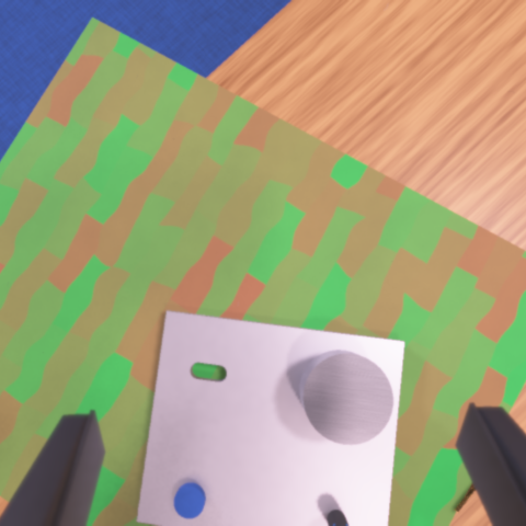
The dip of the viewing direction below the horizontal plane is 84 degrees.
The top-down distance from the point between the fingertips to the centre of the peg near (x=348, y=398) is 4.6 cm.
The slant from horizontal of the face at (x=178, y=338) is 0 degrees.
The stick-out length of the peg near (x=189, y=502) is 0.7 cm.
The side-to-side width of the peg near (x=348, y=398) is 5.0 cm.
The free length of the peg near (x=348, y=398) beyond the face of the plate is 2.9 cm.
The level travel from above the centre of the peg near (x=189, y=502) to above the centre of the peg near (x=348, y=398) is 11.3 cm.
